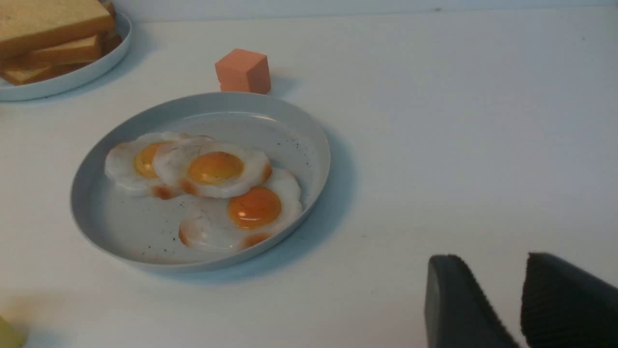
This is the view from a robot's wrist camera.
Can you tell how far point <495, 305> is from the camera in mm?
Looking through the camera, point <495, 305> is about 275 mm away.

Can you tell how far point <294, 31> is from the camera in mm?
Looking through the camera, point <294, 31> is about 556 mm away.

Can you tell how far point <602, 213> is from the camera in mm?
Looking through the camera, point <602, 213> is about 322 mm away.

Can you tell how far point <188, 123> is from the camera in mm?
Looking through the camera, point <188, 123> is about 425 mm away.

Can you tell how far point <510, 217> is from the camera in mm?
Looking through the camera, point <510, 217> is about 325 mm away.

